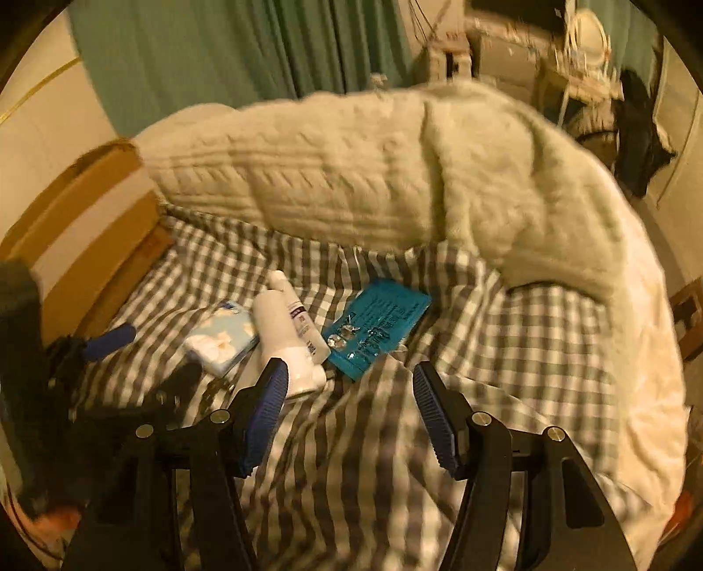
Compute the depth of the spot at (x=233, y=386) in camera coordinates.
20.5 centimetres

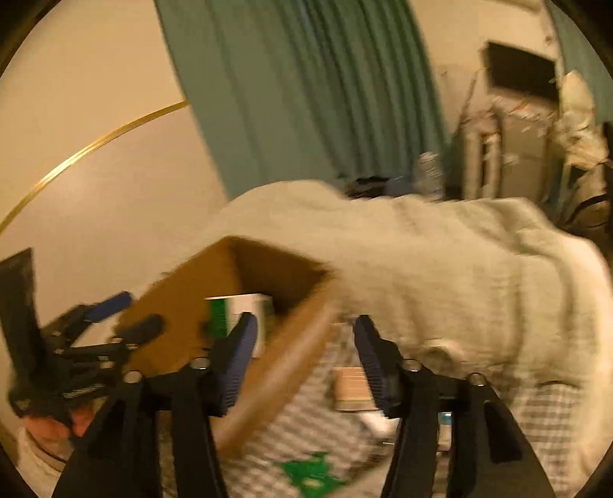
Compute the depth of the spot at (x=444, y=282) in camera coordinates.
30.2 centimetres

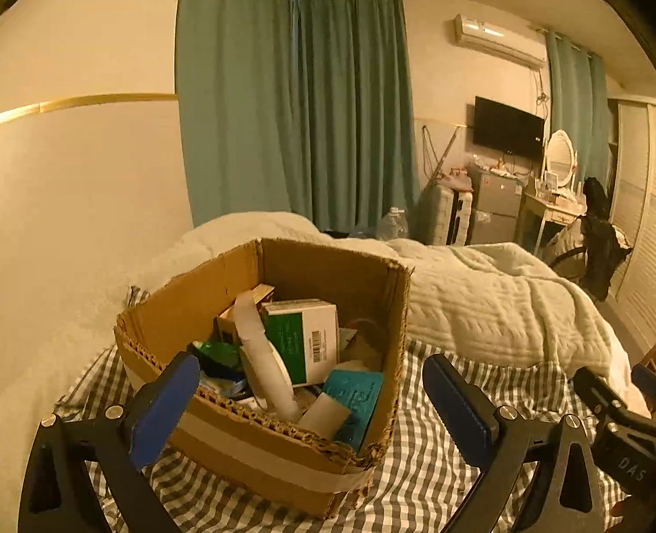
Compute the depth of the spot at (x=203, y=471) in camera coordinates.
18.9 centimetres

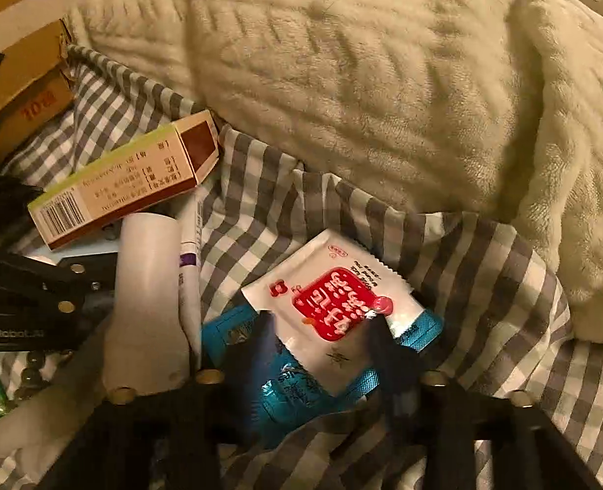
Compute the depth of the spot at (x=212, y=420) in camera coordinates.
6.8 centimetres

